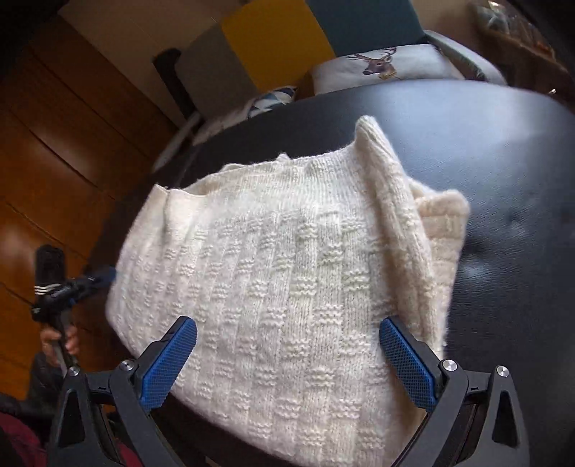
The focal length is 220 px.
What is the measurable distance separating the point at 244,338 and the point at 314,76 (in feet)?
2.703

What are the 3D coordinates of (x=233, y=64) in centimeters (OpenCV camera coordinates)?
(-23.2, -83.0, 70.2)

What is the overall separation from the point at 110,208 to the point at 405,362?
1503 millimetres

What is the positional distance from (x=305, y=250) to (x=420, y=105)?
9.72 inches

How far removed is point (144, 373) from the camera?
0.212 ft

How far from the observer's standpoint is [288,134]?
0.296 m

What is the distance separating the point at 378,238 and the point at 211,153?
400 millimetres

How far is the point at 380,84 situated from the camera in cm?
25.8

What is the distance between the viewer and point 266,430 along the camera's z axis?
0.116m

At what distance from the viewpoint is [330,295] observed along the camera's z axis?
0.145 meters

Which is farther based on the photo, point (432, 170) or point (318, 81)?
point (318, 81)

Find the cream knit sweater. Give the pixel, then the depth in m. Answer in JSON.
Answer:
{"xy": [287, 280], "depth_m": 0.163}

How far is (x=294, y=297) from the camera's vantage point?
0.506 feet

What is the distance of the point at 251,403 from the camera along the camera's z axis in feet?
0.430

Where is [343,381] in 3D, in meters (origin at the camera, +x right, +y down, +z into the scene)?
(0.035, 0.079, 0.115)

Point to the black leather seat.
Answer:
(503, 151)

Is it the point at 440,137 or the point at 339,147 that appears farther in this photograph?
the point at 339,147

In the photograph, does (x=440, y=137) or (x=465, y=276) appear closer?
(x=465, y=276)

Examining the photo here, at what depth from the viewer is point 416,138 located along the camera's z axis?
0.593 ft

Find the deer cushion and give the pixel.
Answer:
[388,68]
